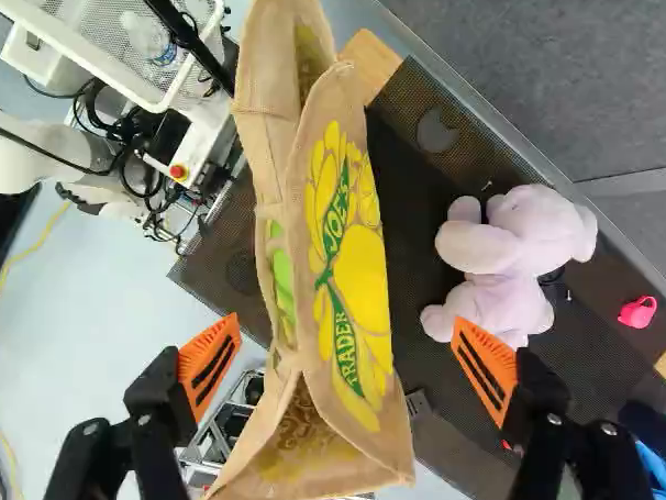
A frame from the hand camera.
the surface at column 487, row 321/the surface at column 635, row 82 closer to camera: The surface at column 635, row 82
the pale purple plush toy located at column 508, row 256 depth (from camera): 34.8 cm
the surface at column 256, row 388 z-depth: 110.4 cm
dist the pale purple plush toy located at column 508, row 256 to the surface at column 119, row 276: 153.0 cm
